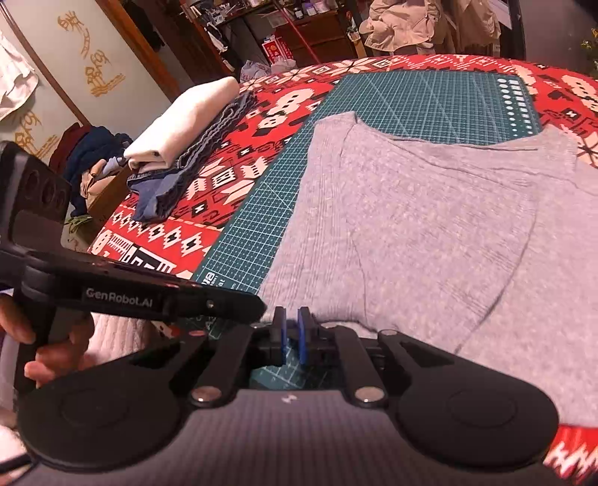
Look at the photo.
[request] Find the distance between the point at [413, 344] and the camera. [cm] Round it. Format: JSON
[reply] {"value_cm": 8}
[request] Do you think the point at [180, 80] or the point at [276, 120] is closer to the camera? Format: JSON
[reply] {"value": "point at [276, 120]"}
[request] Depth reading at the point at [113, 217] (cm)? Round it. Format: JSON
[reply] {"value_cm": 45}
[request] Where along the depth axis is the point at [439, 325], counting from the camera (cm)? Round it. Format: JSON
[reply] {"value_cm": 13}
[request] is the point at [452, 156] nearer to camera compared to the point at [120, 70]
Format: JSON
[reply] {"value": true}
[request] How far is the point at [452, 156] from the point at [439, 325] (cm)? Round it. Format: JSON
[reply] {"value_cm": 14}
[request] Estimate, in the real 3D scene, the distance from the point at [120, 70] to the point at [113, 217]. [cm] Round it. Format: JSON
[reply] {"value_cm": 158}
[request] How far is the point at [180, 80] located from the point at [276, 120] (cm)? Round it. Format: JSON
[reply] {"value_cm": 289}
